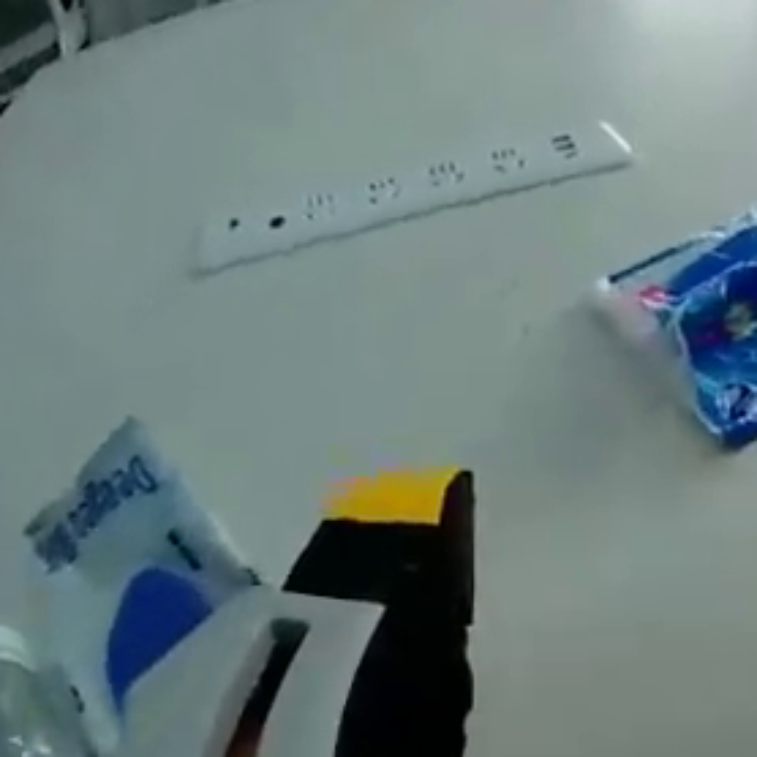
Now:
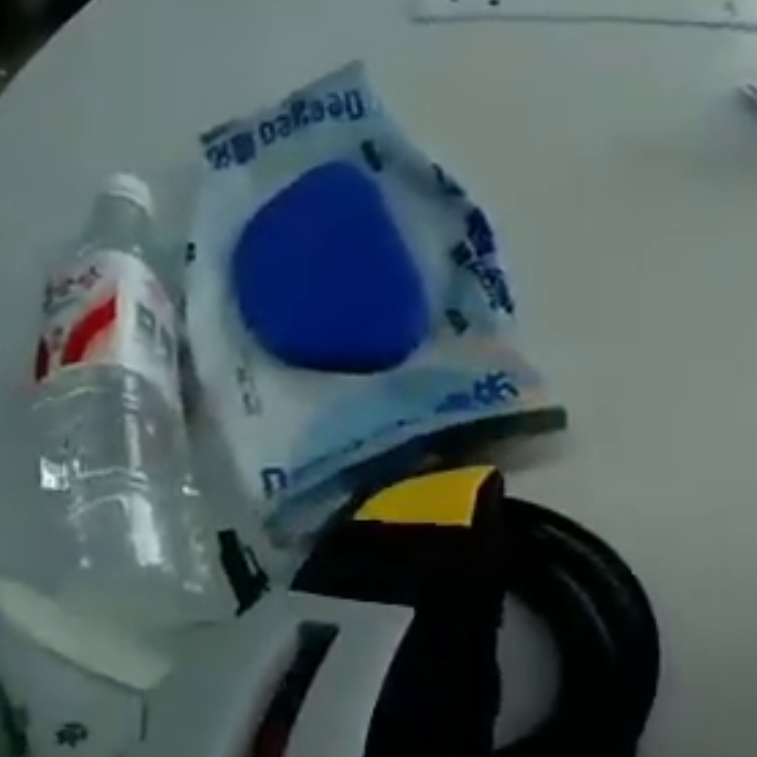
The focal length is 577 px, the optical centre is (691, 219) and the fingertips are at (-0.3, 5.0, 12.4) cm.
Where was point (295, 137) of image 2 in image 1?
[102, 527]
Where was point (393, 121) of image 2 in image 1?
[186, 490]
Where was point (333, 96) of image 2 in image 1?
[119, 473]
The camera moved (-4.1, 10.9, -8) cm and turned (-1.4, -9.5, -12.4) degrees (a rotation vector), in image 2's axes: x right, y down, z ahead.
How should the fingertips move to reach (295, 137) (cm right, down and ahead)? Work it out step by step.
In image 1: (102, 527)
Lens distortion: too large to triangulate
Depth by eye ≈ 22.8 cm
Right of the camera ≈ -19.1 cm
Down from the camera ≈ -4.0 cm
From the fingertips = (right, down, depth) - fingertips = (-19.1, -4.0, 22.8) - (-0.3, 5.0, 12.4) = (-18.8, -9.0, 10.4) cm
Between the fingers? no
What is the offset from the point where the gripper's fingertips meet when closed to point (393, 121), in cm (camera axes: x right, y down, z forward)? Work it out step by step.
In image 1: (186, 490)
Lens distortion: too large to triangulate
Depth by eye ≈ 25.1 cm
Right of the camera ≈ -14.5 cm
Down from the camera ≈ -4.8 cm
From the fingertips = (right, down, depth) - fingertips = (-14.5, -4.8, 25.1) - (-0.3, 5.0, 12.4) = (-14.2, -9.8, 12.7) cm
Between the fingers? no
